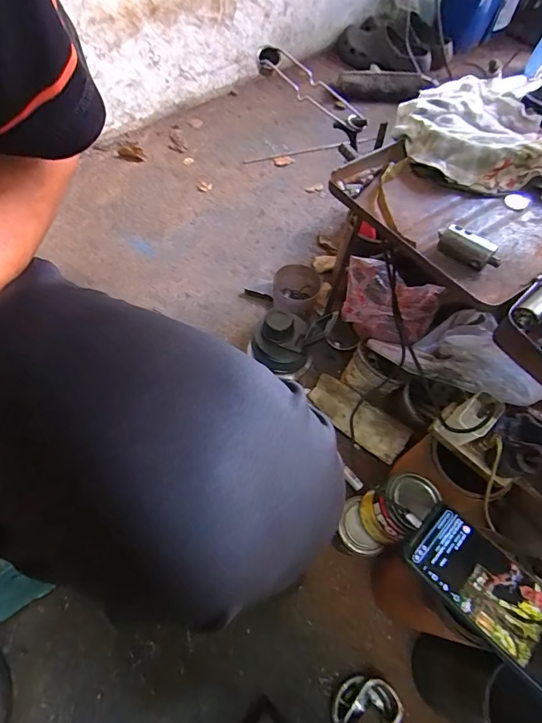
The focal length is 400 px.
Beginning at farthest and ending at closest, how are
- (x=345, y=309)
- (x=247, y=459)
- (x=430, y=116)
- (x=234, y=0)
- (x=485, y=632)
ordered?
(x=234, y=0) → (x=345, y=309) → (x=430, y=116) → (x=485, y=632) → (x=247, y=459)

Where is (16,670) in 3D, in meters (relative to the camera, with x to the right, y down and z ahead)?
(-0.312, 0.379, 0.469)

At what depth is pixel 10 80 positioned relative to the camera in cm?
20.7

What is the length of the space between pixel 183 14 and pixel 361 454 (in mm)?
1005

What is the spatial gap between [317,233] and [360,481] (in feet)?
1.717

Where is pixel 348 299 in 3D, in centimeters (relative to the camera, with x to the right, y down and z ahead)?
(11.6, -9.2, 61.9)

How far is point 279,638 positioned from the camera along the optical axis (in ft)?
1.654

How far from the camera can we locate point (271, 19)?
1.041 metres

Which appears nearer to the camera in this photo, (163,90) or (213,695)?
(213,695)

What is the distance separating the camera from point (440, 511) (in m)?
0.400

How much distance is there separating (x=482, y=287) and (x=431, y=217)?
93 mm

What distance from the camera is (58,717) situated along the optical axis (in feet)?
1.492

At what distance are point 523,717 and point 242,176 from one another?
1.007m

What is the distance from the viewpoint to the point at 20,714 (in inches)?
17.74

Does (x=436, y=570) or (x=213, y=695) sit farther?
(x=213, y=695)

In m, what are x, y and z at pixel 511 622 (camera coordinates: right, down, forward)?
(0.212, 0.231, 0.354)

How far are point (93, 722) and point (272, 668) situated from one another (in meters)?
0.220

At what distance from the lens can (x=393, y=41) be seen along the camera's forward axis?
1.129 metres

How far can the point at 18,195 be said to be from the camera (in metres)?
0.273

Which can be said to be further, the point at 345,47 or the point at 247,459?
the point at 345,47

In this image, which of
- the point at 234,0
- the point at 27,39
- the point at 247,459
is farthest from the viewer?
the point at 234,0

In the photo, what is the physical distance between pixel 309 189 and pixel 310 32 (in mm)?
554

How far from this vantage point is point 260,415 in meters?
0.155
